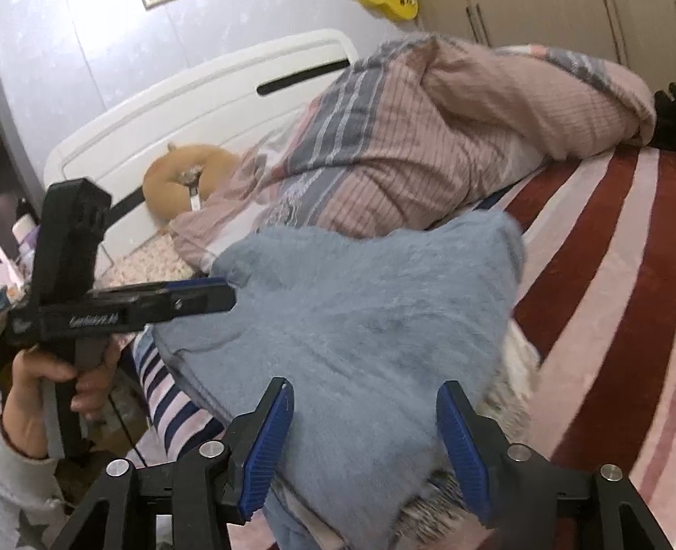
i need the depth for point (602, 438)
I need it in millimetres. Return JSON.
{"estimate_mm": 186}

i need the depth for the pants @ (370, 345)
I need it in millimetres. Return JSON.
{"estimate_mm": 161}

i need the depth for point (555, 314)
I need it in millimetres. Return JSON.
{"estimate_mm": 322}

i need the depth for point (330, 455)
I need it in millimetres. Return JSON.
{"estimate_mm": 115}

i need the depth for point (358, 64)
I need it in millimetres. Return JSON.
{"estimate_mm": 546}

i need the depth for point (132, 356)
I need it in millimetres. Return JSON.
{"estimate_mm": 711}

